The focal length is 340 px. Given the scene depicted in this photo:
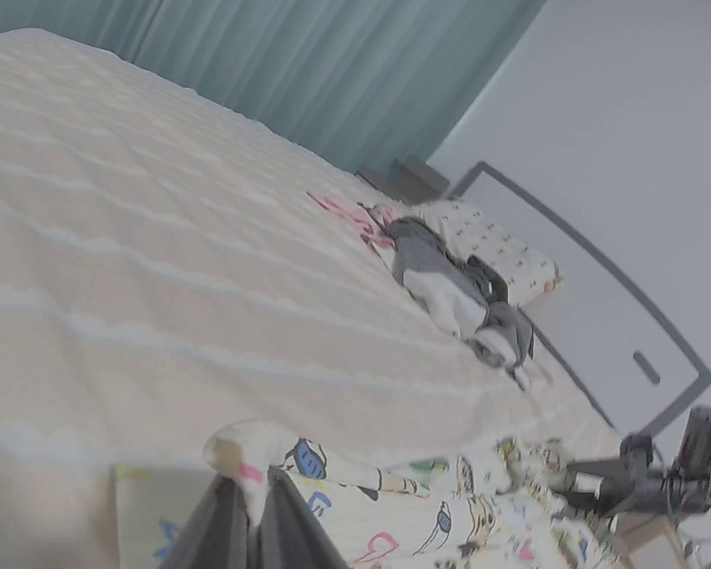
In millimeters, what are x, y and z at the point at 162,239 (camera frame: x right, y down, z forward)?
(-159, -39, 255)

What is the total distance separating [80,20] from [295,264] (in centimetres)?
121.2

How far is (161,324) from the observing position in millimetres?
189

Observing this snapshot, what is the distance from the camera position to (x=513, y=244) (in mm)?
1582

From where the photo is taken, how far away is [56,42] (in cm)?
52.9

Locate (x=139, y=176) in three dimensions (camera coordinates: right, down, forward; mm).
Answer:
(-223, -119, 307)

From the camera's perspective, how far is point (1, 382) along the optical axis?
9.3 centimetres

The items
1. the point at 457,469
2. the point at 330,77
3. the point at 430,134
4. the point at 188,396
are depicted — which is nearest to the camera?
the point at 188,396

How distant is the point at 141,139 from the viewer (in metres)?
0.385

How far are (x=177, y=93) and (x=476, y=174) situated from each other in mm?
1593

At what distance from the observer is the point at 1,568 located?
0.051 meters

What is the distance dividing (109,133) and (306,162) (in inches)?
28.59

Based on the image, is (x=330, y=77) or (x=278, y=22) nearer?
(x=278, y=22)

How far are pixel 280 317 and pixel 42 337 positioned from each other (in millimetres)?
191

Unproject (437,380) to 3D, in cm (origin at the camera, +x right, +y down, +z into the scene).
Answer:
(10.3, 11.5, 42.2)

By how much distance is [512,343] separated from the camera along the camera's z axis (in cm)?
59.4

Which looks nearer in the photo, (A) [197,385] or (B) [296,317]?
(A) [197,385]

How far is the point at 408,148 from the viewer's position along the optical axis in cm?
203.7

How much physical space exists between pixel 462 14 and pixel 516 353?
1770mm

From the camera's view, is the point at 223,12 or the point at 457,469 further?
the point at 223,12

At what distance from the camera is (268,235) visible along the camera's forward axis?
405 millimetres

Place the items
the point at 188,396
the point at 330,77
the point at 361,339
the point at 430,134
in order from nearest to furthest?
the point at 188,396, the point at 361,339, the point at 330,77, the point at 430,134

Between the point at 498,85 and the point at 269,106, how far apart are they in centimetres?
139.7
